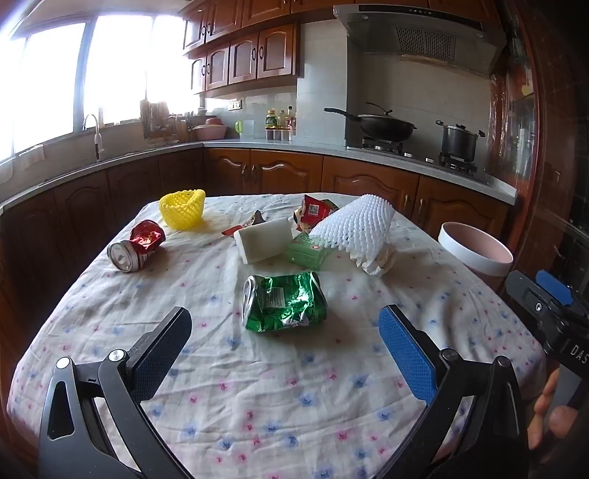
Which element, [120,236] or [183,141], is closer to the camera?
[120,236]

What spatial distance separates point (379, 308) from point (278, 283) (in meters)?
0.122

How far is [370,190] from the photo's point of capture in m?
0.944

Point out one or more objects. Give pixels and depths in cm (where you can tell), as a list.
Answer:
- green carton (307, 252): 30.7 cm
- white foam block (263, 244): 31.1 cm
- pink waste bin (475, 251)
- crushed red can (137, 246): 27.5 cm
- yellow foam net (183, 209)
- crushed green can (284, 303): 22.0 cm

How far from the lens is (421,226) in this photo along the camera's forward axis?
0.868 m

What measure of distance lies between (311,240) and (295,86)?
160.7 cm

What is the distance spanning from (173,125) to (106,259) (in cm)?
161.1

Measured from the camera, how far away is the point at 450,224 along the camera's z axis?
0.446 m

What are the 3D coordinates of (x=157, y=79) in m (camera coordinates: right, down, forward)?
(-1.151, -1.487, 1.439)

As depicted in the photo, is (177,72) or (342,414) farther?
(177,72)

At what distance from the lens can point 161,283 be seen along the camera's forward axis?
0.878 ft

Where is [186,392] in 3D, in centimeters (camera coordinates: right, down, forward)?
(-8.0, 12.4, 14.6)

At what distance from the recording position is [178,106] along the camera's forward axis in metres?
1.693

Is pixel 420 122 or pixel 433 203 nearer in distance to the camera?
pixel 433 203

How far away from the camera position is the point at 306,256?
0.309m

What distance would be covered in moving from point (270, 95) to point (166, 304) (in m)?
1.840

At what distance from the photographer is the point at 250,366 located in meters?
0.176

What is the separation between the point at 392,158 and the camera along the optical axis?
0.858 m
